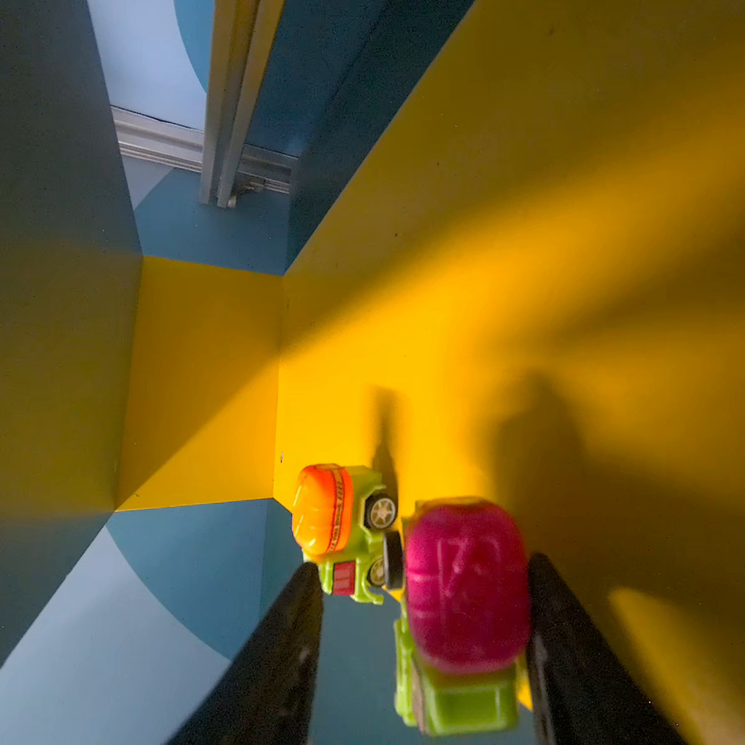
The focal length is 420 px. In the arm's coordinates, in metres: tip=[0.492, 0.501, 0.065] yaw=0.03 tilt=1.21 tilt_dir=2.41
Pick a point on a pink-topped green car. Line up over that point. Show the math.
Pink-topped green car: at (468, 582)
Spot straight below the gripper: (411, 588)
Offset right in the picture: about 0.015 m
Offset up in the picture: about 0.005 m
Picture right, in the arm's axes = (cos(yaw), sin(yaw)) = (cos(0.03), sin(0.03)) = (1.000, 0.030)
Picture up, in the arm's axes = (-sin(yaw), cos(yaw)) = (-0.030, 1.000)
Move = offset right * picture right + offset up * picture up = 0.015 * (1.000, 0.030) + 0.005 * (-0.030, 1.000) = (0.015, 0.005) m
Target = tip + move = (0.492, 0.501) + (0.015, 0.005) = (0.507, 0.506) m
Length of the move = sqrt(0.015^2 + 0.005^2) = 0.016 m
Lined up before moving (within 0.02 m)? 0.016 < 0.02, so yes
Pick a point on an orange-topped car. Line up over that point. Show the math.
Orange-topped car: at (328, 516)
Spot straight below the gripper: (411, 588)
Offset right in the picture: about -0.066 m
Offset up in the picture: about 0.008 m
Picture right, in the arm's axes = (cos(yaw), sin(yaw)) = (cos(0.03), sin(0.03)) = (1.000, 0.030)
Picture up, in the arm's axes = (-sin(yaw), cos(yaw)) = (-0.030, 1.000)
Move = offset right * picture right + offset up * picture up = -0.066 * (1.000, 0.030) + 0.008 * (-0.030, 1.000) = (-0.066, 0.006) m
Target = tip + move = (0.492, 0.501) + (-0.066, 0.006) = (0.426, 0.507) m
Length of the move = sqrt((-0.066)^2 + 0.006^2) = 0.066 m
Lined up before moving (within 0.02 m)? 0.066 >= 0.02, so no
